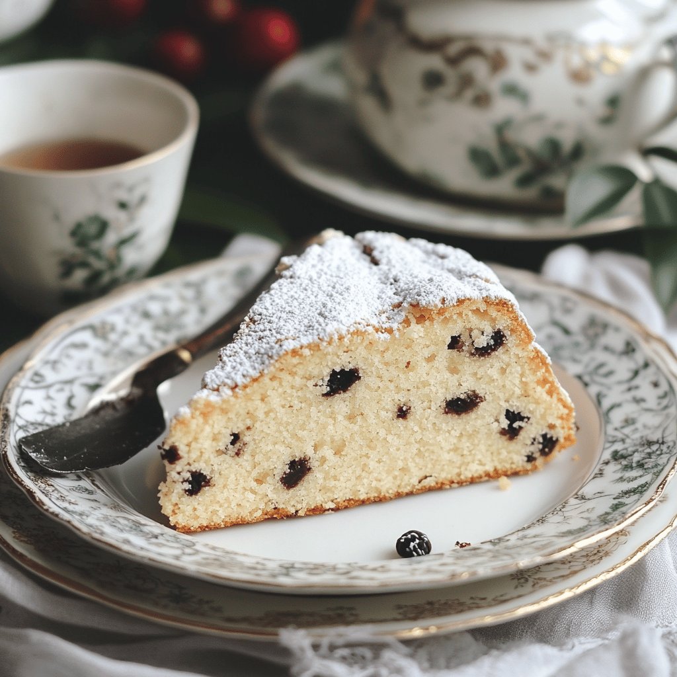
What's the range from the camera to the dessert plate at (x=364, y=174)?
496 mm
What's the range from the camera to the silver cake server at (x=137, y=404)?
370 mm
What's the range from the camera to the surface at (x=502, y=223)?
462 mm
What's the range from the camera to the surface at (x=584, y=199)?
442 mm
What's the range from the camera to the surface at (x=660, y=62)?
447 mm
What's the range from the camera to the surface at (x=39, y=342)?
385 mm
